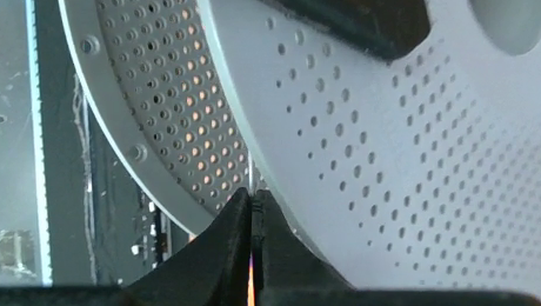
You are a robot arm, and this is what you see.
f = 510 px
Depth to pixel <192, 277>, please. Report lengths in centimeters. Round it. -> About 8 centimeters.
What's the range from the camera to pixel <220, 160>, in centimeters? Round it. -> About 15 centimeters.
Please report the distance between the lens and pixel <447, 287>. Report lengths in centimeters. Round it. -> About 12 centimeters.
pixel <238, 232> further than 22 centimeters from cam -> No.
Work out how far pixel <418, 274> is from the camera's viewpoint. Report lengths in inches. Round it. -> About 4 inches.
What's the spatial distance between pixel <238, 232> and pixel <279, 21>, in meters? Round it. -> About 0.05 meters.
